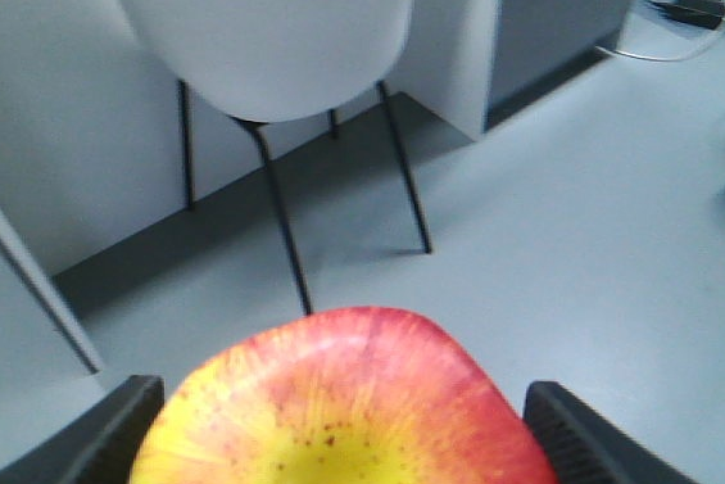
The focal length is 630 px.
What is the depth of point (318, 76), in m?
1.063
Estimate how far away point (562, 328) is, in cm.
139.4
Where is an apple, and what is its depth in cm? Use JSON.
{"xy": [341, 453], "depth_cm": 10.0}
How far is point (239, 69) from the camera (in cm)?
101.9
